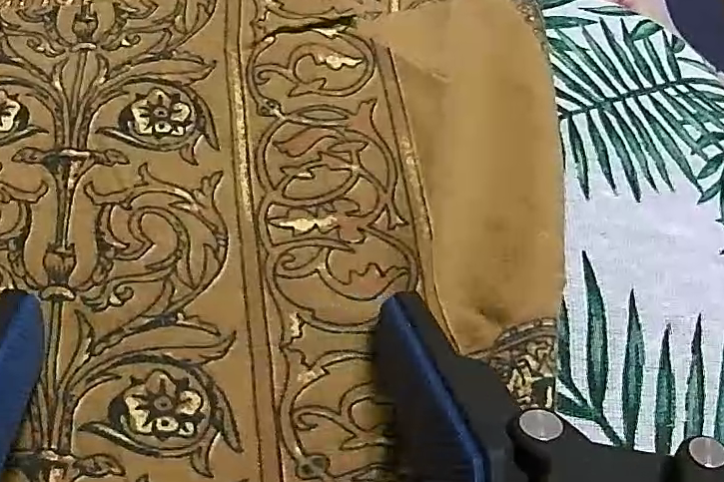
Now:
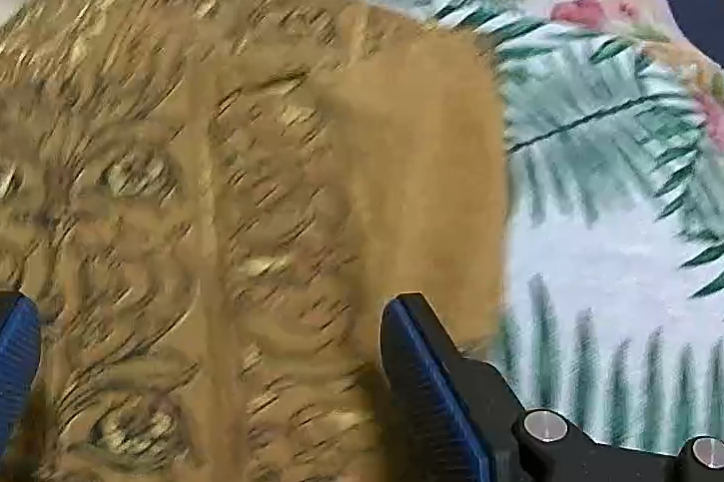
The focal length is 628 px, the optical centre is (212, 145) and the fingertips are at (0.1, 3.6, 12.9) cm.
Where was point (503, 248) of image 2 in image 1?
[559, 219]
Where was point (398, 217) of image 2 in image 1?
[449, 180]
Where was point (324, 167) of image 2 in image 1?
[371, 120]
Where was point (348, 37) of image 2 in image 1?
out of view
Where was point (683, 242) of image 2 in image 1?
[721, 229]
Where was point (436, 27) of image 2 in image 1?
out of view
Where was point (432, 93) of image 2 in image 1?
[479, 52]
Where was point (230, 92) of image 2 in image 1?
[265, 34]
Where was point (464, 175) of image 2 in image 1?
[516, 139]
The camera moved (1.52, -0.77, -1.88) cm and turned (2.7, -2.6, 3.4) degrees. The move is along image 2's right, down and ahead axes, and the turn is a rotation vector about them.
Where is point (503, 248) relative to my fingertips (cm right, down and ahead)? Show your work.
In image 1: (559, 219)
Lens distortion: too large to triangulate
Depth ≈ 14.9 cm
Right of the camera ≈ 7.6 cm
Down from the camera ≈ 2.7 cm
From the fingertips = (right, down, depth) − fingertips = (7.6, 2.7, 14.9) − (0.1, 3.6, 12.9) = (7.5, -0.9, 2.0) cm
Would closing now pinch that exact spot? no
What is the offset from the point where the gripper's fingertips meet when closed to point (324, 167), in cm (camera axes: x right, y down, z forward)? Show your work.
In image 1: (371, 120)
Lens distortion: small
With the camera's turn undone = (371, 120) rotated by (-2.7, 2.6, -3.4) degrees = (401, 139)
Shift in x = 401 − 324 = 77 px
Pixels from centre = 401 − 212 = 189 px
Depth = (focal length × move right − pixels from centre × move ahead) ÷ shift = (628 × 1.52 − 189 × (-1.88)) ÷ 77 = (954.56 − (-355.32)) ÷ 77 = 1309.88 ÷ 77 = 17.0 cm
Right of the camera = (x − centre x) × depth ÷ focal length = (324 − 212) × 17.0 ÷ 628 = 3.0 cm
Down from the camera = (y − centre y) × depth ÷ focal length = (167 − 145) × 17.0 ÷ 628 = 0.6 cm
From the fingertips = (right, down, depth) − fingertips = (3.0, 0.6, 17.0) − (0.1, 3.6, 12.9) = (2.9, -3.0, 4.1) cm
Would closing now pinch that exact spot? no
